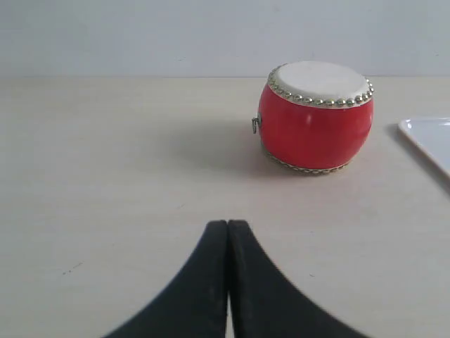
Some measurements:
Prompt: What's the camera depth reading for the red drum? A rough figure will do.
Response: 38 centimetres

Prompt: Do we move right or left to line up with the red drum?
Response: right

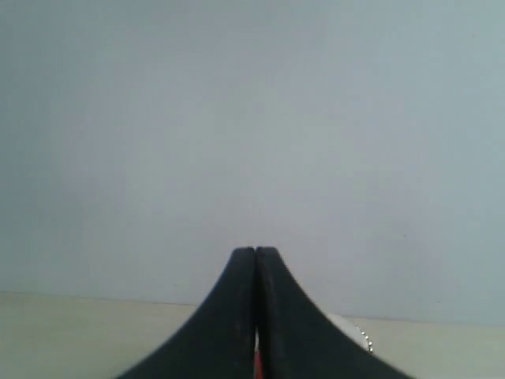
Prompt: What's the camera depth reading for the drum located at column 351, row 328? A rough figure will do.
Response: 47 centimetres

Prompt: Do we move right or left to line up with the drum located at column 351, row 328?
Response: right

